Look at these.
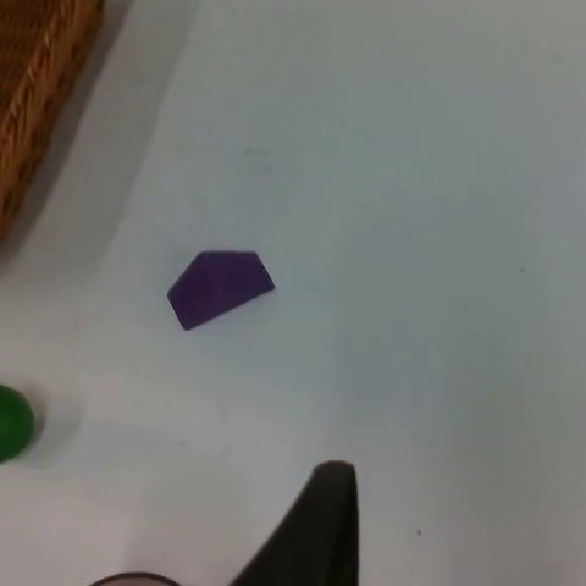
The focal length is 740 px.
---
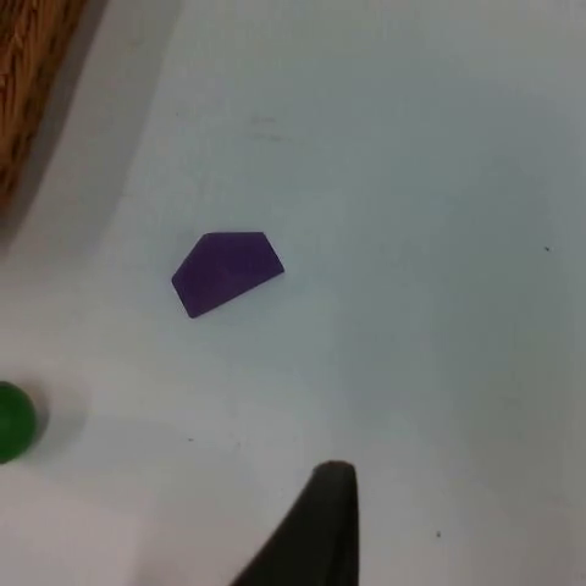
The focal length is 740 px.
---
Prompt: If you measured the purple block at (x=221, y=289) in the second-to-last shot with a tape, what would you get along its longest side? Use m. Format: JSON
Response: {"value_m": 0.059}

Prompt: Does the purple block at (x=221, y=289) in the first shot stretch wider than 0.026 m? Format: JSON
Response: {"value": true}

